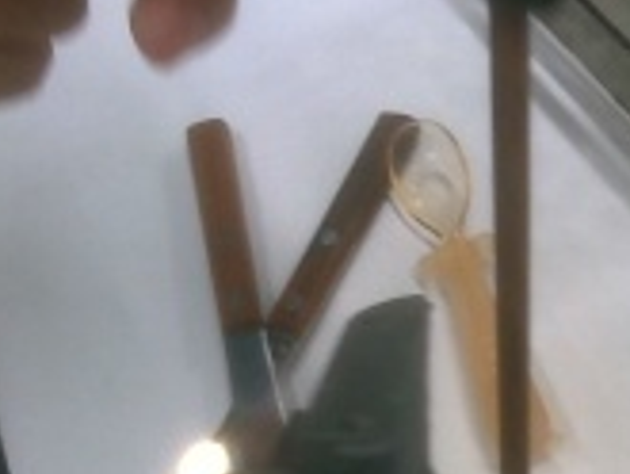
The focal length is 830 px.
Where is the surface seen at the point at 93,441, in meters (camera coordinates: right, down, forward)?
(-0.067, 0.063, 0.269)

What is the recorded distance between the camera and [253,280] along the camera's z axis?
28.7 cm

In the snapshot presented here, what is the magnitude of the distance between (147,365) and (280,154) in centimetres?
9.4

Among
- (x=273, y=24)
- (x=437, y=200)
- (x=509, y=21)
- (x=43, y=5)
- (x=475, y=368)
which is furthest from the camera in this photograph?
(x=273, y=24)

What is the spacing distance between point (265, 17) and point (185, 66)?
1.61 inches

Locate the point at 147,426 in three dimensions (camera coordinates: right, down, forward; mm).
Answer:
(-50, 59, 267)

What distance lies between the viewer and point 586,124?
0.985ft

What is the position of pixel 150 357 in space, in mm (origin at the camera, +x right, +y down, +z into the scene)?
(-52, 40, 283)

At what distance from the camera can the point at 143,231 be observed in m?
0.317

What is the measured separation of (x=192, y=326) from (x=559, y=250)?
0.124 metres

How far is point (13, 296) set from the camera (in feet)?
1.025

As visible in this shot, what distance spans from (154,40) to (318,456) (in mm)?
151

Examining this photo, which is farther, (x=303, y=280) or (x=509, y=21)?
(x=303, y=280)

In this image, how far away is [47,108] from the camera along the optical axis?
1.210 ft

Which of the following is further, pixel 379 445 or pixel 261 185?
pixel 261 185

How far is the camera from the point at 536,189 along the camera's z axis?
0.944 ft

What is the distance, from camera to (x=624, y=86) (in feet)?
0.948

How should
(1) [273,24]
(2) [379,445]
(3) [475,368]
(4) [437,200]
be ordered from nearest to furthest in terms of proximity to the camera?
(2) [379,445]
(3) [475,368]
(4) [437,200]
(1) [273,24]

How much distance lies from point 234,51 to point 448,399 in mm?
187

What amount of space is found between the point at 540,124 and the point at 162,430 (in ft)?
0.558

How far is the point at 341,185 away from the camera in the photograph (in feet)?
0.991

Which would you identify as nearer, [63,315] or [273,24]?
[63,315]

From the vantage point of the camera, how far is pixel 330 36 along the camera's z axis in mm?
359
